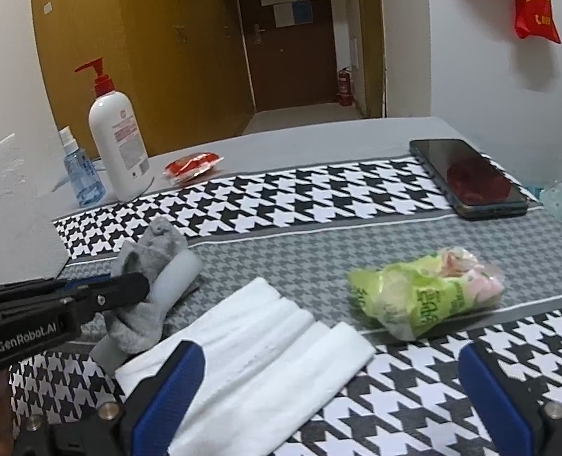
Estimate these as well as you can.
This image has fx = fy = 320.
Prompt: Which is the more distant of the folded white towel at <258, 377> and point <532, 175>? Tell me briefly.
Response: The farther one is point <532, 175>.

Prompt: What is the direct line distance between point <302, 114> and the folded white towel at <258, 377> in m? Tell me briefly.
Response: Best guess: 3.48 meters.

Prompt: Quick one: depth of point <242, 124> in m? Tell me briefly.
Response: Somewhere near 3.19 meters.

